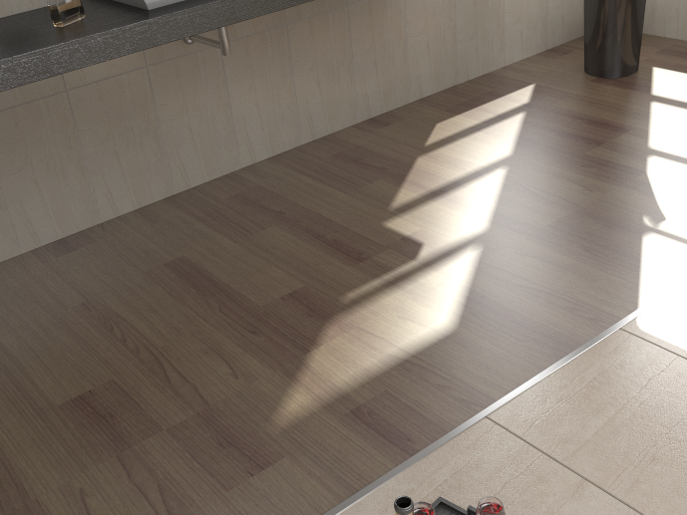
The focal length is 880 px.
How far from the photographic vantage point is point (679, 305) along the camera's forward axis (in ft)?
7.83

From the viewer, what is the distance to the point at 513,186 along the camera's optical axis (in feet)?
10.2

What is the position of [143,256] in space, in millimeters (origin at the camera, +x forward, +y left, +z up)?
(2929, 667, 3)

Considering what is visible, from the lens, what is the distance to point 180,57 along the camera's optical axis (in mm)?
3162

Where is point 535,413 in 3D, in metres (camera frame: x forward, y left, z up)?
(2.06, -0.45, -0.36)

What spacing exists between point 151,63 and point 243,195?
1.89 feet

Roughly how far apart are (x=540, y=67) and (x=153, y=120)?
6.40 ft

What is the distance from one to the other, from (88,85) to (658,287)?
1929 mm

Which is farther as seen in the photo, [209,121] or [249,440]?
[209,121]

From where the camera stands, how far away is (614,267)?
2584 millimetres

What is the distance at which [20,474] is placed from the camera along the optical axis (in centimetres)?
205

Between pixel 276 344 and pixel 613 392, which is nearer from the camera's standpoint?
pixel 613 392

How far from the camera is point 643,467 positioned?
6.17 feet

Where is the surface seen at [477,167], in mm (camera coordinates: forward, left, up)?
(3279, -493, 331)

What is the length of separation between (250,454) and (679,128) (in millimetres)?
2239

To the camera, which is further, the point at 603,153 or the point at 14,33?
the point at 603,153

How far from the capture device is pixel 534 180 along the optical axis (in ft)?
10.3

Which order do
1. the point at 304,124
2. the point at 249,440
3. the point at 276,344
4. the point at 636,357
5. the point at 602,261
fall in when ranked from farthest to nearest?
the point at 304,124, the point at 602,261, the point at 276,344, the point at 636,357, the point at 249,440

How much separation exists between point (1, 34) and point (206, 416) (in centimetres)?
128

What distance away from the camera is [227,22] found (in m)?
2.67

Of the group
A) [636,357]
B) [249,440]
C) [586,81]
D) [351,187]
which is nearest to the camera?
[249,440]

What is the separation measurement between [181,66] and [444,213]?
3.56ft

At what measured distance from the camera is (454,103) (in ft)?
12.8
